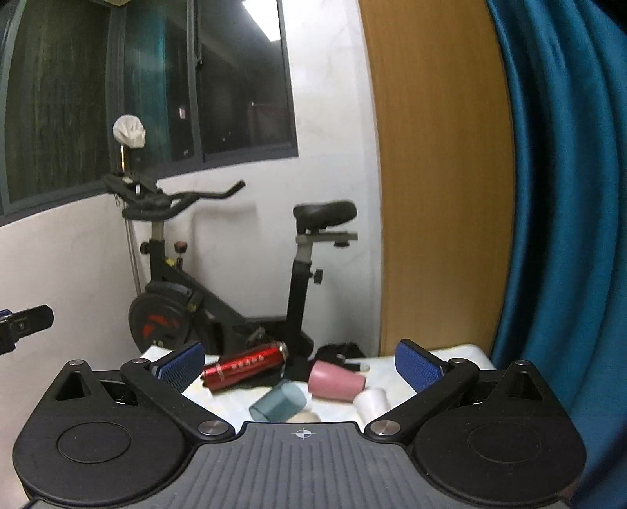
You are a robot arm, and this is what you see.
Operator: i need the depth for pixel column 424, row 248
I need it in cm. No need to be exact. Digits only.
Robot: 57
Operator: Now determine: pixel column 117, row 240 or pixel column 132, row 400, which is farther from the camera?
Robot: pixel column 117, row 240
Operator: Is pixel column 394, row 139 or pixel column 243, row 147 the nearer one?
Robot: pixel column 394, row 139
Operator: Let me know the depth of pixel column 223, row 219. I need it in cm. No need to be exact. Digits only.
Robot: 121
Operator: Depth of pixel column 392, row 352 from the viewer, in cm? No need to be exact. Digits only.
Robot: 66
